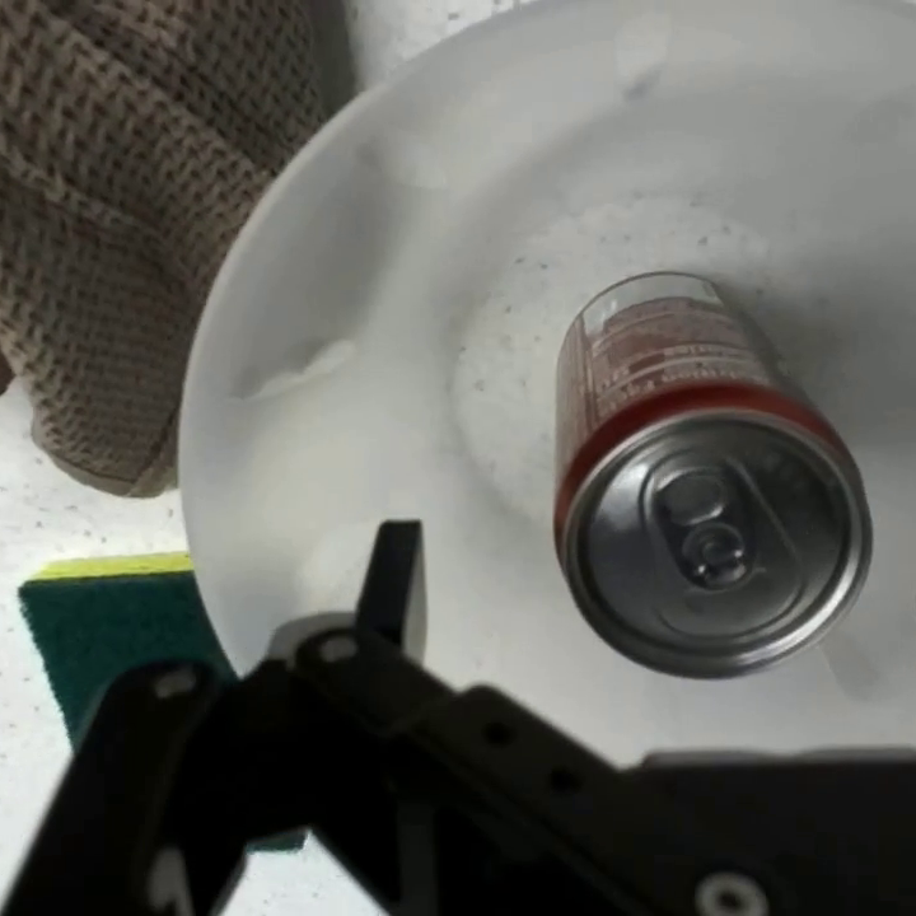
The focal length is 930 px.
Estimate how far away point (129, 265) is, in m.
0.208
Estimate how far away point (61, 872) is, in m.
0.082
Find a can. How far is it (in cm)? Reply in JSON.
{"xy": [709, 494], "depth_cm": 15.7}
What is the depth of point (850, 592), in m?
0.160
